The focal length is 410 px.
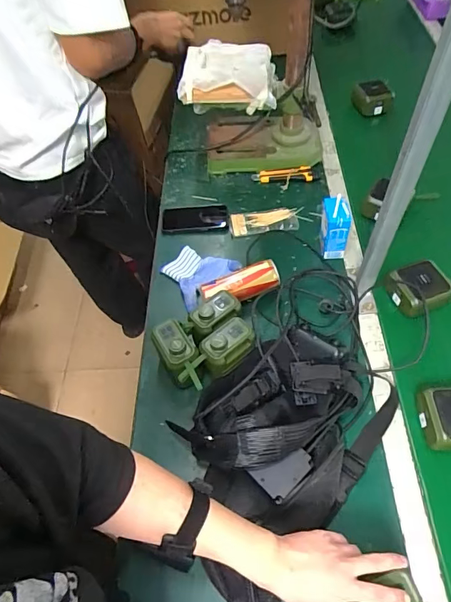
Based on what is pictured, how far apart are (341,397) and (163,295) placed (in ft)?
1.408

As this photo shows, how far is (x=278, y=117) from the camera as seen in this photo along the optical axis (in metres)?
1.028

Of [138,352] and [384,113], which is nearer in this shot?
[384,113]

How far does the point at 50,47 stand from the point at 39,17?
0.045 meters

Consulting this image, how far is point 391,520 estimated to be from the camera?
0.551 m

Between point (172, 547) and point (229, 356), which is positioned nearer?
point (172, 547)

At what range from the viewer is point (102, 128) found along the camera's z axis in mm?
868

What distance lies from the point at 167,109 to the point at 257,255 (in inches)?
25.71

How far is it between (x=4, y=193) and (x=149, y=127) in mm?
541

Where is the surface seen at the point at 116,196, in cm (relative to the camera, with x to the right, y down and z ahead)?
(-24.5, -23.4, 92.8)

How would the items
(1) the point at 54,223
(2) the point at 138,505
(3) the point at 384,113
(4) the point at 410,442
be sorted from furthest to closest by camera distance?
(3) the point at 384,113 → (1) the point at 54,223 → (4) the point at 410,442 → (2) the point at 138,505

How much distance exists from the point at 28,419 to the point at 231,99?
77.4cm

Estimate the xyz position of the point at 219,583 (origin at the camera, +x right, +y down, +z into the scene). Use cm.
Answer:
(-0.7, 36.5, 51.8)

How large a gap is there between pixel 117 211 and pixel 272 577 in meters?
0.777

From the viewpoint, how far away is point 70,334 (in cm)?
178.1

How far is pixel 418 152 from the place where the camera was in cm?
51.8

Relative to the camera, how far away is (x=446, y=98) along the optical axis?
1.479 ft

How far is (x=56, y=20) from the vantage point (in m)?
0.693

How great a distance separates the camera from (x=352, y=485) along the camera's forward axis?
1.882 ft

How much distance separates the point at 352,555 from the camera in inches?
17.62

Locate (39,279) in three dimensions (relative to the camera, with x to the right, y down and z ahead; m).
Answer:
(-0.802, -0.093, 1.787)

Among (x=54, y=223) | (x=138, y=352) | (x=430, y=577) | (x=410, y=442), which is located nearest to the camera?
(x=430, y=577)

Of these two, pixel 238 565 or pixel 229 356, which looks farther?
pixel 229 356
